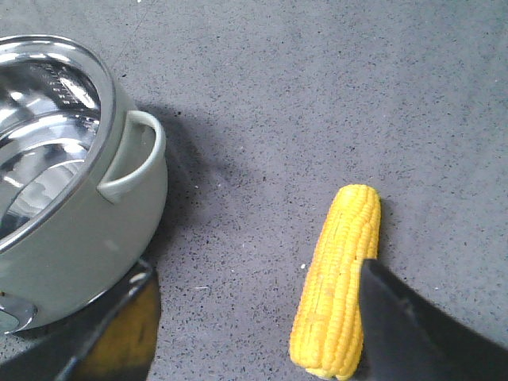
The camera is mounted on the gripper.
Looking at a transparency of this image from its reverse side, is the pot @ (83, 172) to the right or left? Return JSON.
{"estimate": "right"}
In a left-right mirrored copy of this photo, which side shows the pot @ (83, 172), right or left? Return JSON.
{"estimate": "right"}
